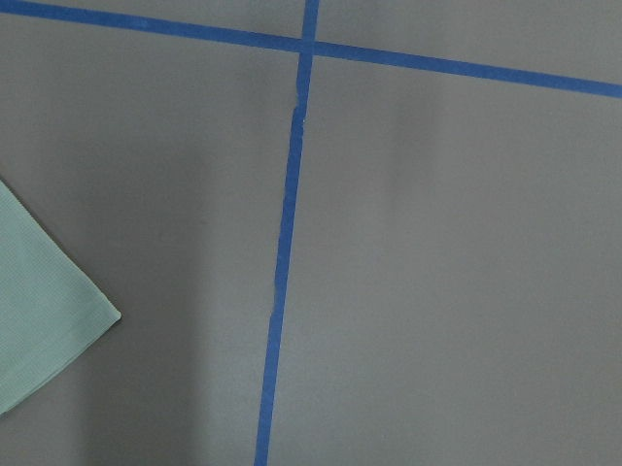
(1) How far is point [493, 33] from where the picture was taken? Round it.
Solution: 14 inches
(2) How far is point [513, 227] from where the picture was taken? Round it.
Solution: 14 inches
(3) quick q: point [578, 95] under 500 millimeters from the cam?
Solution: yep
